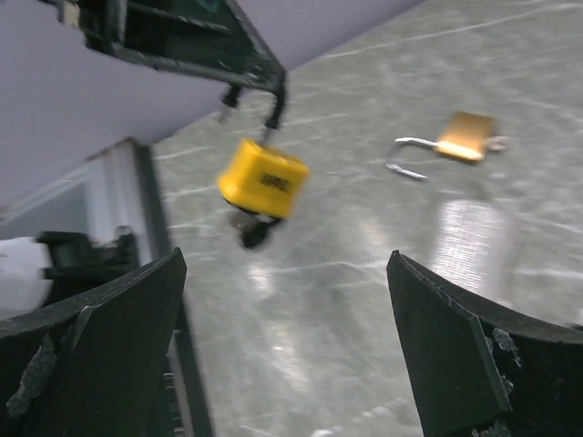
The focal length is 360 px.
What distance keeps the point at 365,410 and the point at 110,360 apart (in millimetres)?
349

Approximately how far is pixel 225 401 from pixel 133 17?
39.8 cm

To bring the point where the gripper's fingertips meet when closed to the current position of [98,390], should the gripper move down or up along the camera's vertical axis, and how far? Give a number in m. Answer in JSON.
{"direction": "down", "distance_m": 0.024}

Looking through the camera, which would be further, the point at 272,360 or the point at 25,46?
the point at 25,46

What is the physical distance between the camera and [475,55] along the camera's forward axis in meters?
0.516

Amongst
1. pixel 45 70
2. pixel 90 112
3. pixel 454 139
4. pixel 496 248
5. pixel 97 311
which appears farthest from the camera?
pixel 90 112

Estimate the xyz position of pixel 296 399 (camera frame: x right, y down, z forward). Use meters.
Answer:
(-0.002, 0.204, 0.397)

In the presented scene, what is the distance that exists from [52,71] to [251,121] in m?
0.290

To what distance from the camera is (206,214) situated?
53.5 cm

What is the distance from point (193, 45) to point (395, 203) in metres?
0.336

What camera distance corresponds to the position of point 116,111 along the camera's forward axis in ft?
1.940

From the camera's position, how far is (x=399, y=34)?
1.882 ft

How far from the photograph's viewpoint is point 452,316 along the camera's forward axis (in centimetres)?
8.6

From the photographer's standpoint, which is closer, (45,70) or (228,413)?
(228,413)

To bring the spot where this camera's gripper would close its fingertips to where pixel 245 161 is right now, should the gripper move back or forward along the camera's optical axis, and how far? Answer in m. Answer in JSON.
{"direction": "forward", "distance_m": 0.051}

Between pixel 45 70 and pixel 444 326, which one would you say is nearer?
pixel 444 326

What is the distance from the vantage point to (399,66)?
546 mm

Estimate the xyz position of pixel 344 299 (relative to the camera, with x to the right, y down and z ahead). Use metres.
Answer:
(0.055, 0.099, 0.427)

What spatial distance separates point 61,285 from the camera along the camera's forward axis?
14.77 inches

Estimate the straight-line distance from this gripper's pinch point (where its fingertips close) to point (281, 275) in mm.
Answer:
318

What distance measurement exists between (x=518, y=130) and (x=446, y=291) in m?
0.447

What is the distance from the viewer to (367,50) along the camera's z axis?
578 millimetres

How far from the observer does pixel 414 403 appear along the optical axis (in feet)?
1.194

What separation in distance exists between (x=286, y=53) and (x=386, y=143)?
249 mm

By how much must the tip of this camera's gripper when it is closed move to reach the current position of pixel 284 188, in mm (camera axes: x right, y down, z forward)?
(-3, -36, 67)

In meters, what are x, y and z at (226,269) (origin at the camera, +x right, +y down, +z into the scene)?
(-0.098, 0.073, 0.488)

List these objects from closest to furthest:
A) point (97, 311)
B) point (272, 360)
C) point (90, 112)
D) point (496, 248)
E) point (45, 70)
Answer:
point (97, 311), point (496, 248), point (272, 360), point (45, 70), point (90, 112)
